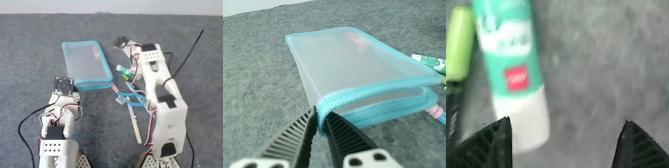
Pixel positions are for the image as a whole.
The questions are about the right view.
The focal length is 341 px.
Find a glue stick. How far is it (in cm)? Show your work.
Location: (500, 39)
Endpoints: (478, 37), (533, 26)
Size in the image = √((533 - 478)² + (37 - 26)²) = 56 px
Real size ≈ 2.0 cm
Depth = focal length · real size / size in the image = 341 · 2.0 / 56 = 12.2 cm
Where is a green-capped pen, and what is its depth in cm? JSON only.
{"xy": [455, 45], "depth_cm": 12.5}
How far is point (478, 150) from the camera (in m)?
0.110
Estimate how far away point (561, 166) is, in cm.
15.6
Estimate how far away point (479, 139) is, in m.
0.114
